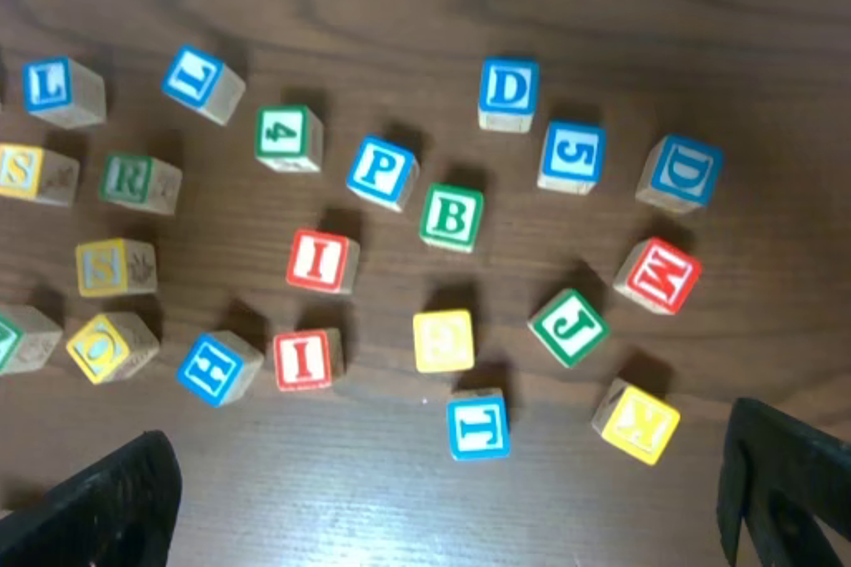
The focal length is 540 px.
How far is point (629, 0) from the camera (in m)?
0.32
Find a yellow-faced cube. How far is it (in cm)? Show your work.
Location: (17, 171)
Edge pixels: (30, 201), (41, 146)
Apparent size = √((41 − 30)² + (201 − 146)²) = 56 px
Physical size ≈ 3.3 cm
Distance from the camera = focal length × physical size ÷ apparent size = 540 × 3.3 ÷ 56 = 31.8 cm
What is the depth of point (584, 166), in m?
0.28
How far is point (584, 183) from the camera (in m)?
0.29
